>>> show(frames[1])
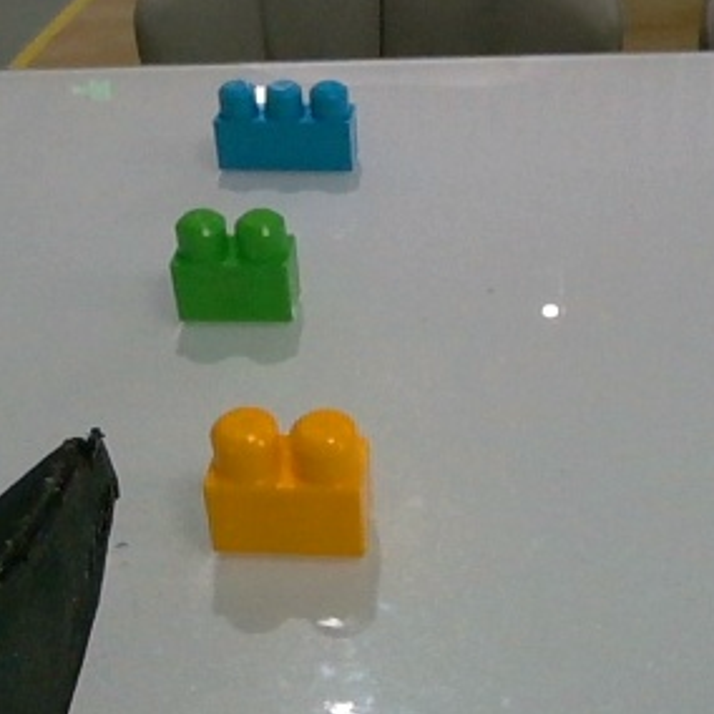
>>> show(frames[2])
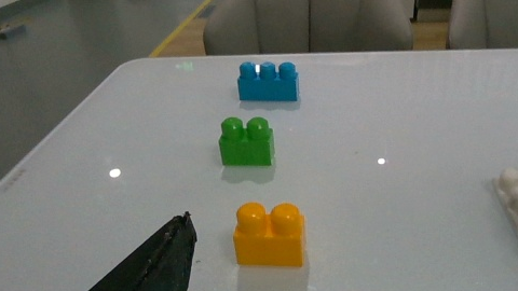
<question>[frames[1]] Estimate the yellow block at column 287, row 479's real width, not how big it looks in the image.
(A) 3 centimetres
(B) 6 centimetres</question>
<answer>B</answer>
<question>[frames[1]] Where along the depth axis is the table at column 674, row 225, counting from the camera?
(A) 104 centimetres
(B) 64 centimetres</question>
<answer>B</answer>
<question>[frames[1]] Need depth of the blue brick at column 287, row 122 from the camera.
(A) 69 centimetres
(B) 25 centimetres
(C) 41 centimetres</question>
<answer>A</answer>
